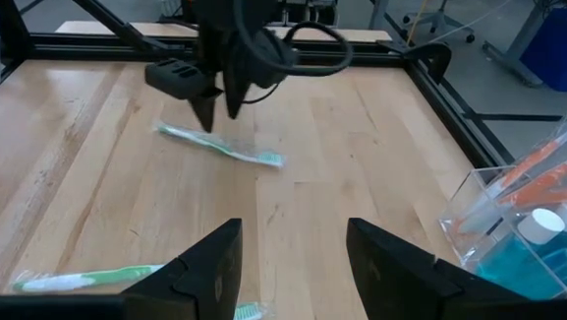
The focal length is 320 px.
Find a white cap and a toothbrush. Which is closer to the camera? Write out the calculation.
White cap: at (540, 226), depth ≈ 24.7 cm
Toothbrush: at (62, 283), depth ≈ 28.8 cm
Comparison: 24.7 < 28.8
Answer: white cap
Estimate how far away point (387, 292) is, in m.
0.078
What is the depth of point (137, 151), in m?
0.423
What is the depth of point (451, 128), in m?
0.483
